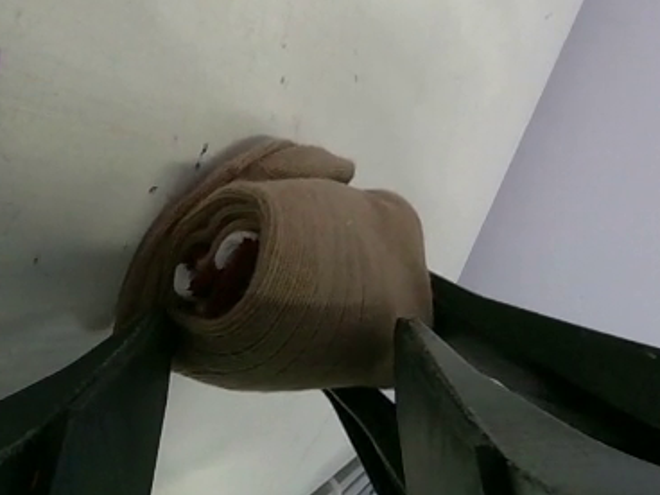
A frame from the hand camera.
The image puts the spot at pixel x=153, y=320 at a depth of 13.6 centimeters.
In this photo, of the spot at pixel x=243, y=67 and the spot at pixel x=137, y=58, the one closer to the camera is the spot at pixel x=137, y=58.
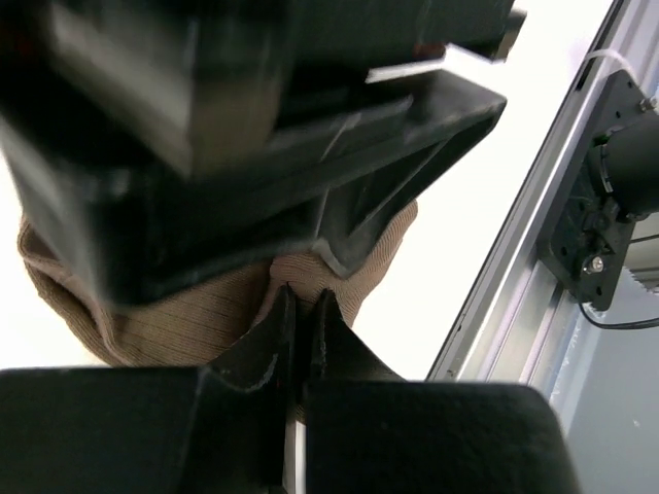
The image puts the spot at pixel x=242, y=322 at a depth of 15.3 centimeters.
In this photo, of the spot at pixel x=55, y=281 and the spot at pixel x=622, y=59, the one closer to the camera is the spot at pixel x=55, y=281.
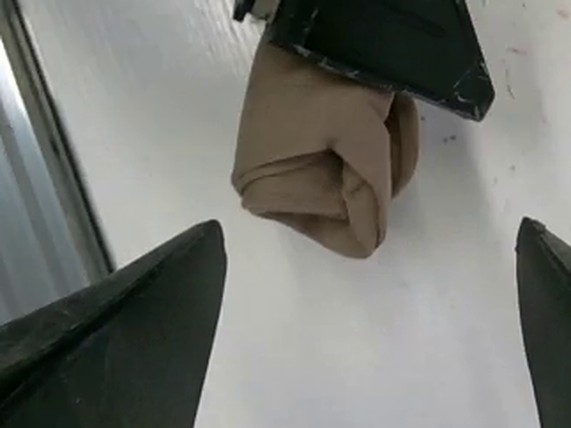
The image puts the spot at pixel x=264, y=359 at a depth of 36.3 centimeters.
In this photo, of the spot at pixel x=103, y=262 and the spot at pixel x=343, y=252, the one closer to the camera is the spot at pixel x=343, y=252.
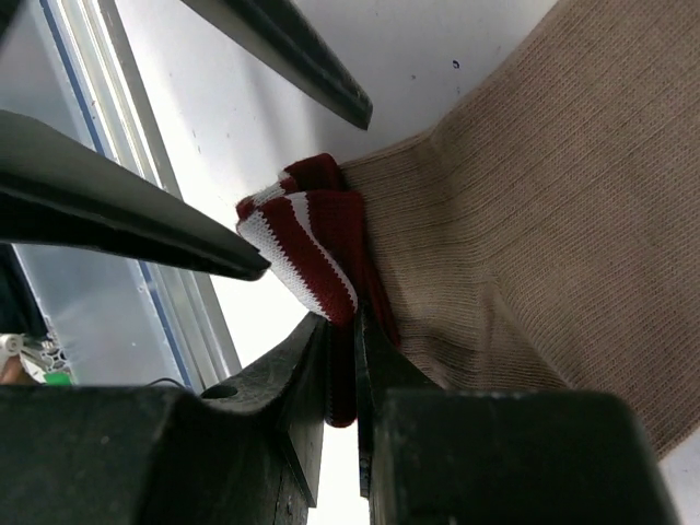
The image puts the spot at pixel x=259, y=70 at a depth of 15.9 centimeters.
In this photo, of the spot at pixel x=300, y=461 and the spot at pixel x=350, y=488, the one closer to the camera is the spot at pixel x=300, y=461.
